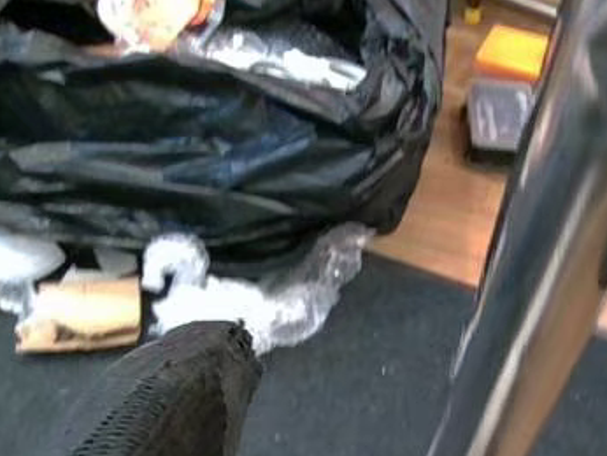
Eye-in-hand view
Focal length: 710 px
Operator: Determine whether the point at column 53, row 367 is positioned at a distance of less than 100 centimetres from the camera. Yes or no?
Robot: Yes
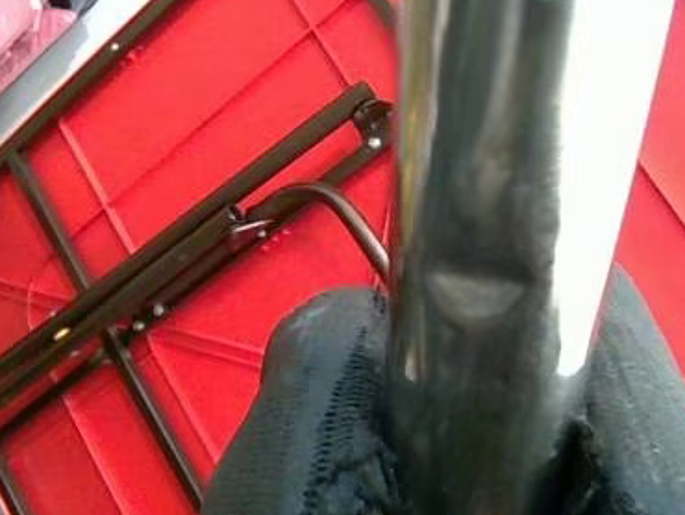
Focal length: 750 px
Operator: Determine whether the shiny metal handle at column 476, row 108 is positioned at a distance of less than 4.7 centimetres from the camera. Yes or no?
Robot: No
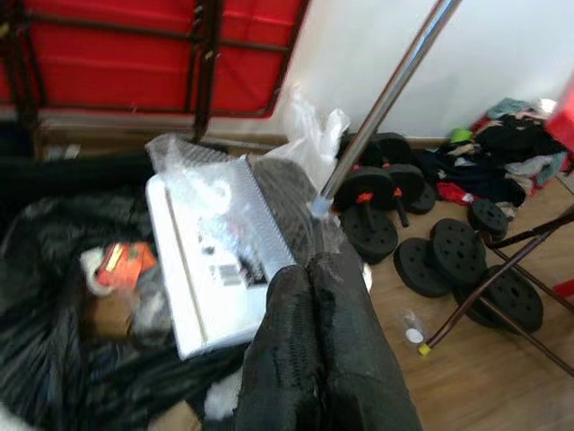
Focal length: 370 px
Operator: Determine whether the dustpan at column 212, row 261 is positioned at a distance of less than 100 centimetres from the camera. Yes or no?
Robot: Yes
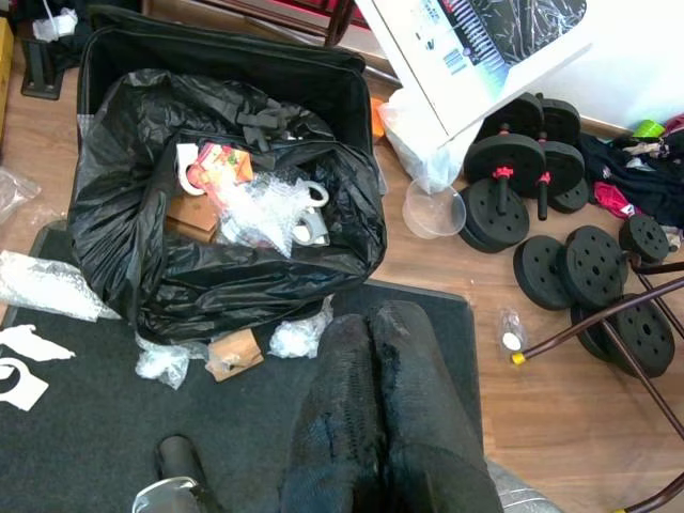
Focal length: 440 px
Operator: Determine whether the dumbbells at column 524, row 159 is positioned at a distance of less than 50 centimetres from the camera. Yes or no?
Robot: No
